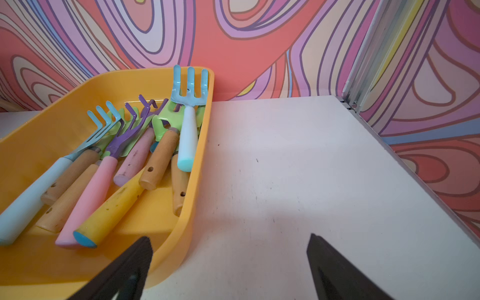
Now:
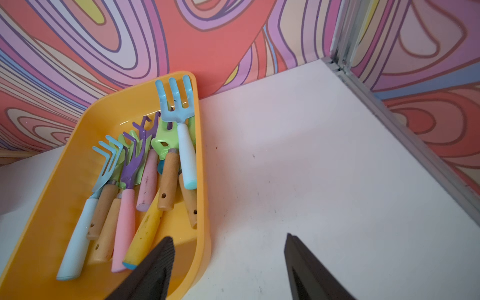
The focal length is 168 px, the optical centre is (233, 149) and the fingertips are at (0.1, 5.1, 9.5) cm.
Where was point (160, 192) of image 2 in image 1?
[146, 167]
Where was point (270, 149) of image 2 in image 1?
[275, 157]
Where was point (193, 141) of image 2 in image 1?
[198, 127]
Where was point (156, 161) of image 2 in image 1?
[151, 139]
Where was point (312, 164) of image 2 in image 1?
[319, 181]
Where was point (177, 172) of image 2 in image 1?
[172, 152]
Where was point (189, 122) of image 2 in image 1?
[198, 111]
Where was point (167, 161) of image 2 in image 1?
[164, 138]
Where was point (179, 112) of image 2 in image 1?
[189, 99]
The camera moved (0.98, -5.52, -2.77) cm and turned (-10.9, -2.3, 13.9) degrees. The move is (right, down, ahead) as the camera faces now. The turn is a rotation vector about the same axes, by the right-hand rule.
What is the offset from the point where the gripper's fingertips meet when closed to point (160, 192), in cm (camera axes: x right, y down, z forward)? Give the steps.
In image 1: (146, 167)
Lens distortion: small
Without the rotation = (146, 167) rotated by (10.9, 2.3, -13.9) degrees = (158, 154)
Shift in y = 154 − 192 = -38 px
Pixels from centre = 154 − 149 = 5 px
Depth = (focal length × move down − pixels from centre × move ahead) / shift = (168 × (-5.52) − 5 × (-2.77)) / (-38) = (-927.36 − (-13.85)) / (-38) = -913.51 / (-38) = 24.0 cm
Right of the camera ≈ -10.4 cm
Down from the camera ≈ 5.7 cm
Offset = (right, down, depth) − fingertips = (-10.4, 5.7, 24.0) − (0.1, 5.1, 9.5) = (-10.5, 0.6, 14.5) cm
Between the fingers? no
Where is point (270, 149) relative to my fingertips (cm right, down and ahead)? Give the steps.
In image 1: (275, 157)
Lens distortion: small
Without the rotation = (275, 157) rotated by (10.9, 2.3, -13.9) degrees = (280, 114)
Shift in y = 114 − 149 = -35 px
Pixels from centre = 114 − 149 = -35 px
Depth = (focal length × move down − pixels from centre × move ahead) / shift = (168 × (-5.52) − (-35) × (-2.77)) / (-35) = (-927.36 − 96.95) / (-35) = -1024.31 / (-35) = 29.3 cm
Right of the camera = (x − centre x) × depth / focal length = (270 − 233) × 29.3 / 168 = 6.5 cm
Down from the camera = (y − centre y) × depth / focal length = (149 − 149) × 29.3 / 168 = 0.0 cm
Offset = (right, down, depth) − fingertips = (6.5, 0.0, 29.3) − (0.1, 5.1, 9.5) = (6.4, -5.1, 19.8) cm
Between the fingers? no
